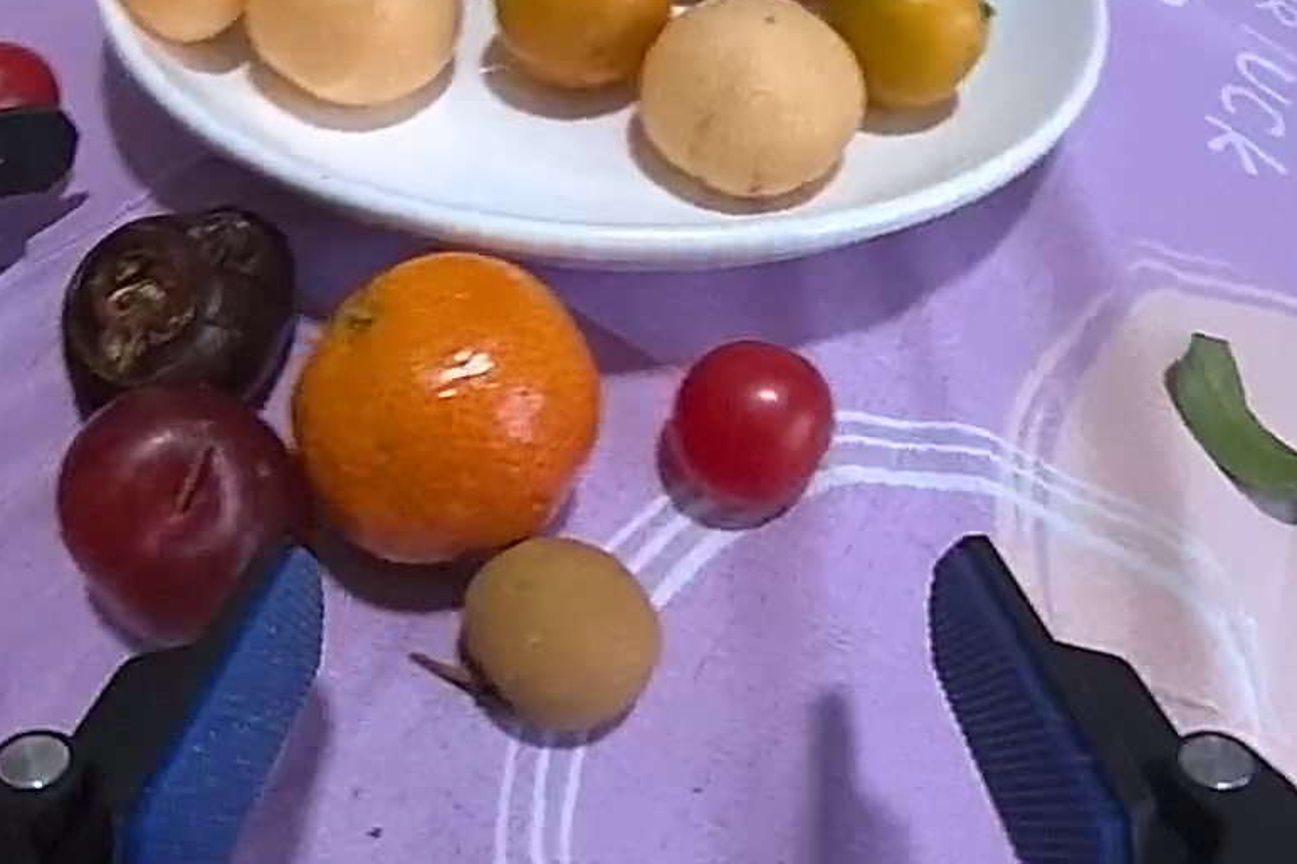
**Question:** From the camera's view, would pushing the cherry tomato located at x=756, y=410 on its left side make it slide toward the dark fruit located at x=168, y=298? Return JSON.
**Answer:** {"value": "no"}

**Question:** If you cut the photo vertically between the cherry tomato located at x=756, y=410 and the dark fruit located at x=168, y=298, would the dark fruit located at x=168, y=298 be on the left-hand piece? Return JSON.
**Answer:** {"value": "yes"}

